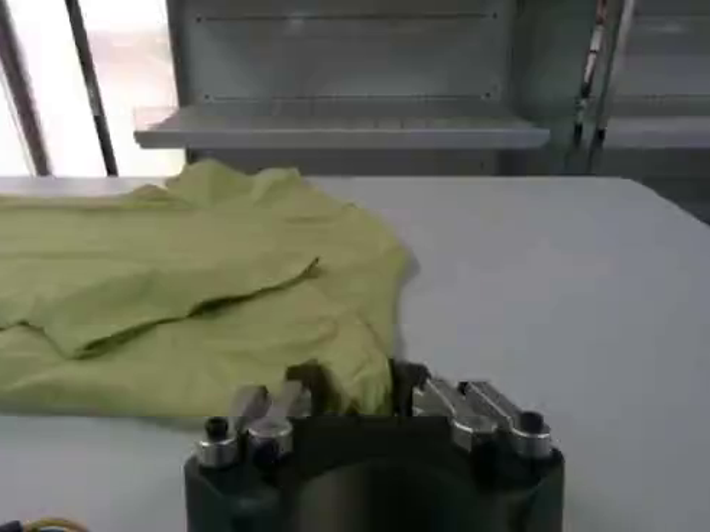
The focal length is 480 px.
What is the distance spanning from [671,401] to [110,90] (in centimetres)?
179.4

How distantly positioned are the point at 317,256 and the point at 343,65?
112.2 cm

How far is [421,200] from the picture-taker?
1.525 feet

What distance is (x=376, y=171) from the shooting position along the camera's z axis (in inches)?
55.65

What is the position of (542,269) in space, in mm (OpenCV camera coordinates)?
(130, 3, 334)

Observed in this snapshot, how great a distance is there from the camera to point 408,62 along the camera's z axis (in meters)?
1.312

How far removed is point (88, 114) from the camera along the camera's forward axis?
1.654 meters

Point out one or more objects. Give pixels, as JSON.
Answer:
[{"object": "shirt", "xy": [356, 369]}]

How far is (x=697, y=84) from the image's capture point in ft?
4.307

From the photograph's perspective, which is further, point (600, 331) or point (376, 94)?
point (376, 94)

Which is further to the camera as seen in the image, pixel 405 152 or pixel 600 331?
pixel 405 152

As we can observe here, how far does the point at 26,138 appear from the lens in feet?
5.533

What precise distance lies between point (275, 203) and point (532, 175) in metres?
0.865

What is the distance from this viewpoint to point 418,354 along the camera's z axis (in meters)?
0.249

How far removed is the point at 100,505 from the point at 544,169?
1.080 metres

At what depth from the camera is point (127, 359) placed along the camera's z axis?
24.3cm

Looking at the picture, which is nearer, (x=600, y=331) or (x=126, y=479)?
(x=126, y=479)

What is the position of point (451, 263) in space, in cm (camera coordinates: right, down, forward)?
(6.9, -0.1, 34.2)
